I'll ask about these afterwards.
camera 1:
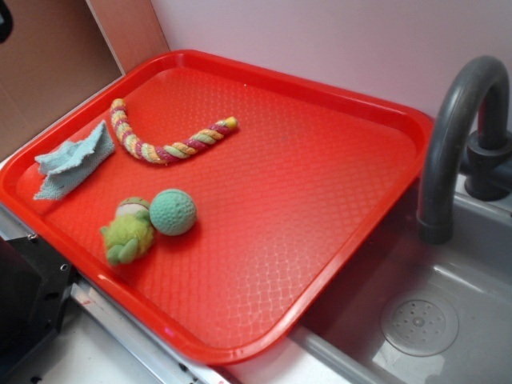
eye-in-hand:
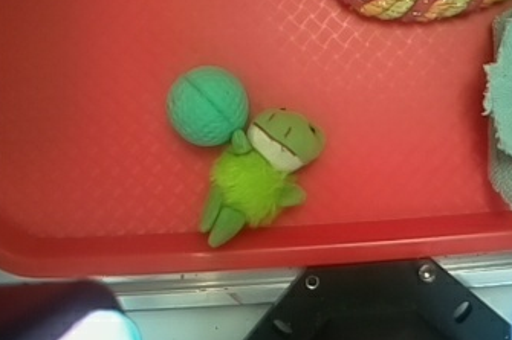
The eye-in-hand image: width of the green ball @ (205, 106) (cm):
3.8
